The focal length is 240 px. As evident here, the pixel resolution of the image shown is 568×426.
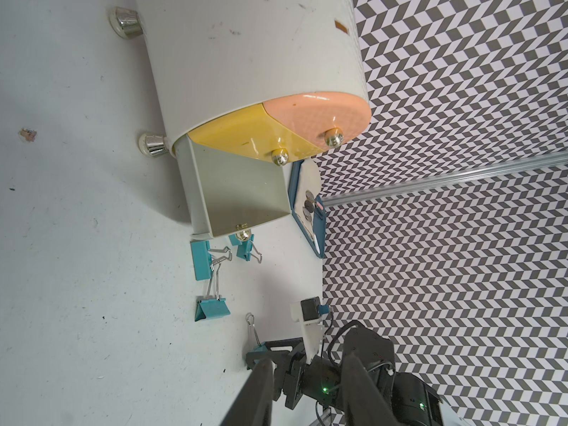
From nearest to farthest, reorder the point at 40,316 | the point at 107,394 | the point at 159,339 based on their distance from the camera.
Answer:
the point at 40,316
the point at 107,394
the point at 159,339

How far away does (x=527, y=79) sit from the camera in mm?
562

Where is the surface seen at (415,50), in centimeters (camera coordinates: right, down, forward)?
(28.7, -33.0, 52.5)

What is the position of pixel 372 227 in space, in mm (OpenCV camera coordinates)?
(356, 56, 937)

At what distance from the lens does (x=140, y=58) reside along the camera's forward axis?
1.037 ft

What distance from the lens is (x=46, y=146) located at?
217 mm

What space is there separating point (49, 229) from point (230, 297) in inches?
10.15

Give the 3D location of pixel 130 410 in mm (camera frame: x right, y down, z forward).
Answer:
(-157, 189, 240)

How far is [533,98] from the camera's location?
1.967 ft

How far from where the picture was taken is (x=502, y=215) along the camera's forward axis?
0.769m

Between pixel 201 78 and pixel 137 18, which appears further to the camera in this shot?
pixel 137 18

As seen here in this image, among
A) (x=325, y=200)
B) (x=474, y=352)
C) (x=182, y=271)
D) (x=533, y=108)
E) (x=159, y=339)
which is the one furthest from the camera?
(x=325, y=200)

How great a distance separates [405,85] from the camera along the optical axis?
0.591 meters

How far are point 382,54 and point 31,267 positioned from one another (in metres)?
0.653

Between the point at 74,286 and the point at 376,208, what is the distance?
3.063 ft

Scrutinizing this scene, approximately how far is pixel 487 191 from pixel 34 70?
1.104 m

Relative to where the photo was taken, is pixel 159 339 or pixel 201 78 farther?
pixel 159 339

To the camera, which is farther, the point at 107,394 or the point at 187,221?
the point at 187,221

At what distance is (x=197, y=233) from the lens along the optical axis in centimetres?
26.4

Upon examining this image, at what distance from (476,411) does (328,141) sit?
839 mm

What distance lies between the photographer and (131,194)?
0.277 meters

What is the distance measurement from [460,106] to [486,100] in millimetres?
58

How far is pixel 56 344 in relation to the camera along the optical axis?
200 mm
